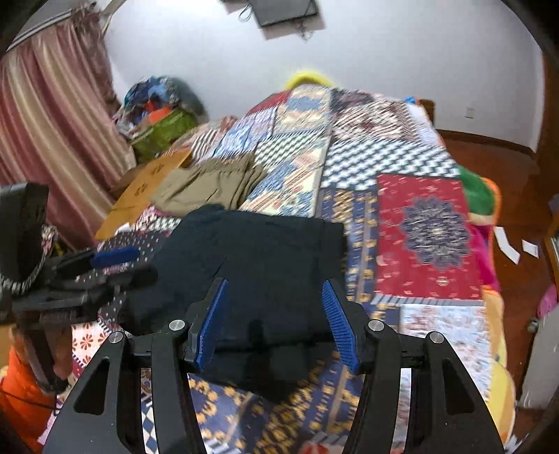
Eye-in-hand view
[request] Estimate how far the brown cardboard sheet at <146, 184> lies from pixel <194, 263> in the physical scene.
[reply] 74.8 centimeters
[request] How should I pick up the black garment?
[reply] Pinch a fold of the fabric and lift it gently, taking care not to grab the cover beneath it.
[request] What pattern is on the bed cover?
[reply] It has a patchwork of floral, checked and medallion-like prints in many colours.
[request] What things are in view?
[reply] A bed with a patchwork cover, black and khaki cloth items, a brown flat sheet, a curtain, a wooden floor and black gripper parts are in view.
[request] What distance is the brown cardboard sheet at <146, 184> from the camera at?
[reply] 79.3 centimeters
